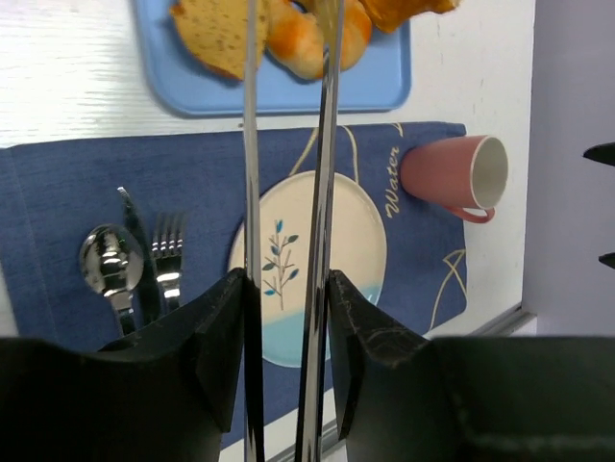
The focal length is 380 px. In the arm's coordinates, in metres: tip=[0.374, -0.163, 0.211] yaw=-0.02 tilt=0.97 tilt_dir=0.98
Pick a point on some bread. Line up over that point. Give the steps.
Bread: pixel (212, 26)
Spot straight below the gripper: (146, 233)
Error right in the picture ≈ 0.048 m
Error up in the picture ≈ 0.159 m
Picture right, in the arm's axes = (cos(yaw), sin(yaw)) = (cos(-0.02), sin(-0.02)) = (1.000, -0.020)
Picture up, in the arm's axes = (-sin(yaw), cos(yaw)) = (0.020, 1.000)
Move = error right * picture right + error up * picture up = 0.048 * (1.000, -0.020) + 0.159 * (0.020, 1.000) = (0.051, 0.158) m
New position = tip + move = (0.374, -0.163) + (0.051, 0.158) = (0.425, -0.005) m
Distance to move = sqrt(0.051^2 + 0.158^2) = 0.166 m
Already lined up (within 0.02 m)? 0.166 >= 0.02, so no
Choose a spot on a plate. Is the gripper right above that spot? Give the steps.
Plate: pixel (357, 233)
Spot straight below the gripper: (146, 233)
Error right in the picture ≈ 0.231 m
Error up in the picture ≈ -0.015 m
Picture right, in the arm's axes = (cos(yaw), sin(yaw)) = (cos(-0.02), sin(-0.02)) = (1.000, -0.020)
Picture up, in the arm's axes = (-sin(yaw), cos(yaw)) = (0.020, 1.000)
Move = error right * picture right + error up * picture up = 0.231 * (1.000, -0.020) + (-0.015) * (0.020, 1.000) = (0.231, -0.020) m
New position = tip + move = (0.374, -0.163) + (0.231, -0.020) = (0.605, -0.183) m
Distance to move = sqrt(0.231^2 + (-0.020)^2) = 0.232 m
Lined up (within 0.02 m)? 0.232 >= 0.02, so no
